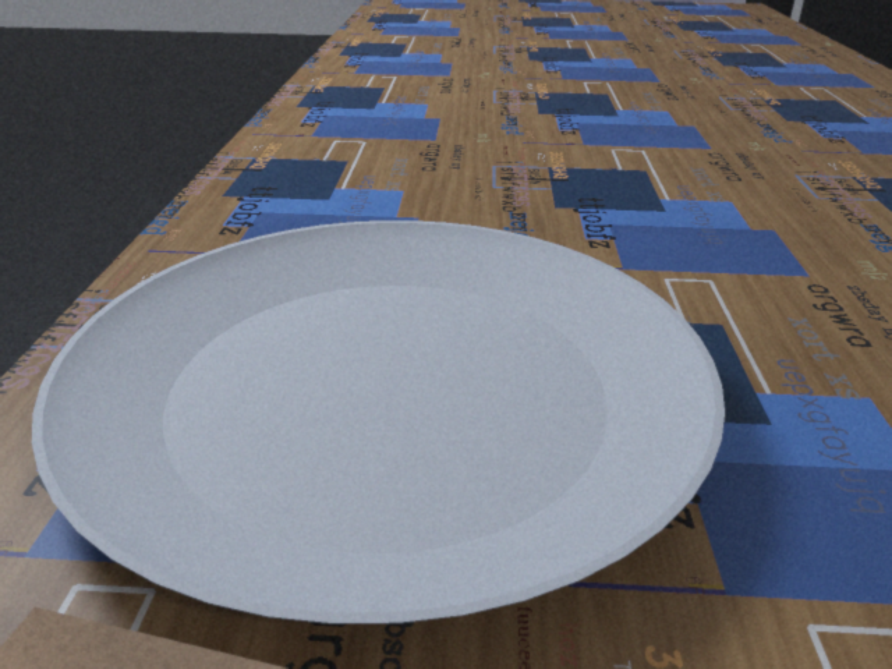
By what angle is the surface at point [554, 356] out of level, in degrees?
Approximately 0 deg.
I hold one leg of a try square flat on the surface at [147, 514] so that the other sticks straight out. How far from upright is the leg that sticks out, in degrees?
Approximately 25 deg.
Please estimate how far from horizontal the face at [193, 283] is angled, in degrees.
Approximately 29 deg.
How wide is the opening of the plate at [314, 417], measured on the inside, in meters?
Approximately 0.232 metres.
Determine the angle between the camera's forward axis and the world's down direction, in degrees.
Approximately 58 deg.
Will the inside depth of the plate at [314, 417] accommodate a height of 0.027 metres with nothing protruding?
Nope.
